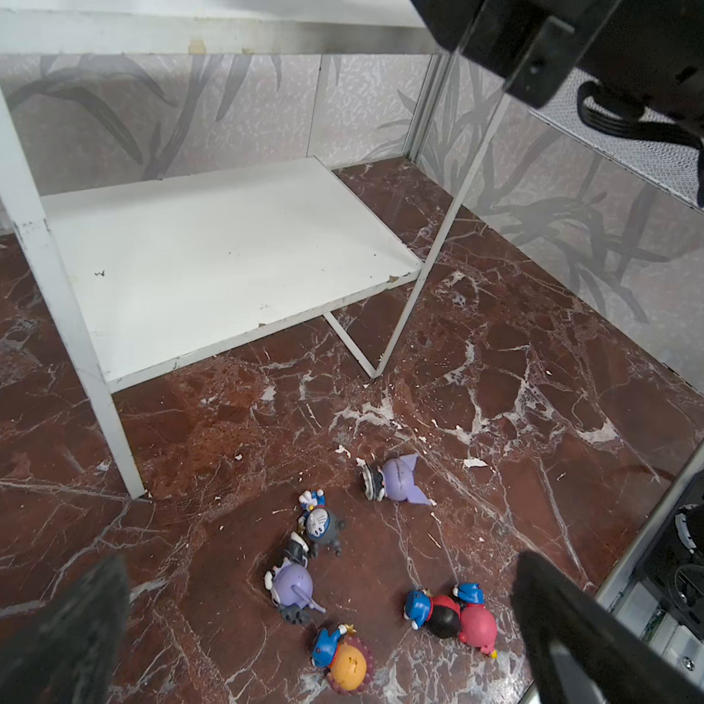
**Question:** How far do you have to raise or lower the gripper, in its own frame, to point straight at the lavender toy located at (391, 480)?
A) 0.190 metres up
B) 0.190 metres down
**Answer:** B

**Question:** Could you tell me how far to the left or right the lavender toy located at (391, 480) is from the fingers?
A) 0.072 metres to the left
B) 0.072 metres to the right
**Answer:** B

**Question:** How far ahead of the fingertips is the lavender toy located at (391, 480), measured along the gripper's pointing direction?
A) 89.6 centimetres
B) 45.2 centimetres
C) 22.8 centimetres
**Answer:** C

